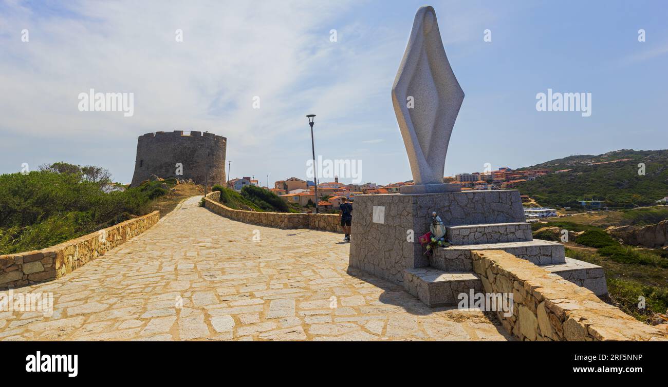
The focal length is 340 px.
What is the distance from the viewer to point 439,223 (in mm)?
4352

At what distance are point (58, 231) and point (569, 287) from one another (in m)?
10.1

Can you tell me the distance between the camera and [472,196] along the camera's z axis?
500 cm

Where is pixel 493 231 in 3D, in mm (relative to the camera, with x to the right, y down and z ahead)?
(2166, 521, 4562)

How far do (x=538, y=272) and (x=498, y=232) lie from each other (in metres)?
1.51

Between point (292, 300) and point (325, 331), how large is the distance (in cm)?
108

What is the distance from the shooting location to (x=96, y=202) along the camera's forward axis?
1309 centimetres

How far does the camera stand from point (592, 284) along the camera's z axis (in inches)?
151

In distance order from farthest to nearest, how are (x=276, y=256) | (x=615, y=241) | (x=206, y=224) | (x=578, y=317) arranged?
(x=615, y=241) > (x=206, y=224) > (x=276, y=256) > (x=578, y=317)

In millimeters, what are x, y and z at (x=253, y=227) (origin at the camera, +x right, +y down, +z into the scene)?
(-3425, 1424, 14180)

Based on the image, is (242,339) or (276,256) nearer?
(242,339)

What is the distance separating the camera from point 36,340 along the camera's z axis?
3064 mm

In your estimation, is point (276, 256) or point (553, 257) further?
point (276, 256)

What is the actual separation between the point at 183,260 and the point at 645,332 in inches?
276

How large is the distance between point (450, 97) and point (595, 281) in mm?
3395

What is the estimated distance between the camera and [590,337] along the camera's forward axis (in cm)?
190

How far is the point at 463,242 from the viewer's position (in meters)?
4.43

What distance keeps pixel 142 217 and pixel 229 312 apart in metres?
11.4

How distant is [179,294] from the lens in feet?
14.6

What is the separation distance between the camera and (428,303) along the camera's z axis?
3.74 metres

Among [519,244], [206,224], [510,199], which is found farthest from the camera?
[206,224]

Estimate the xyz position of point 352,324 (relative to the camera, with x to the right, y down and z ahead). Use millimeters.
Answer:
(179, 1292, 3297)
